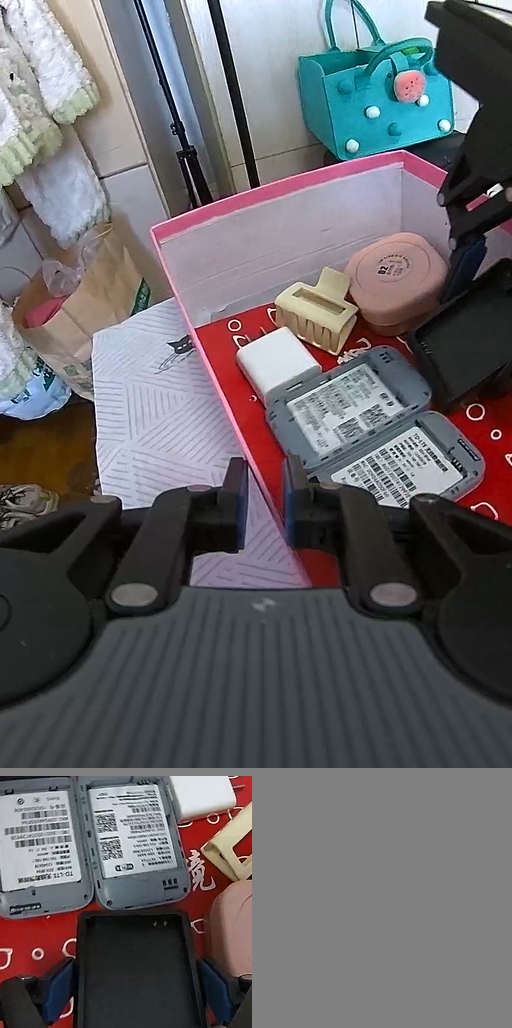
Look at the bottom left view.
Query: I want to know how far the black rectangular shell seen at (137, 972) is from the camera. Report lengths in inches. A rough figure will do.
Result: Roughly 5 inches
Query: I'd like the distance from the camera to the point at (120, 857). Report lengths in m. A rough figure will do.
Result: Roughly 0.19 meters
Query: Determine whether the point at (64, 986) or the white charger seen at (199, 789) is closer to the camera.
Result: The point at (64, 986)
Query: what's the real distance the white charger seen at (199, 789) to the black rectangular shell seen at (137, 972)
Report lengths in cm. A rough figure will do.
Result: Roughly 13 centimeters
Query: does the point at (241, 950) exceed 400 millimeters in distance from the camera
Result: No
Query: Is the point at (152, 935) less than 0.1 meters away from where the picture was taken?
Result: No
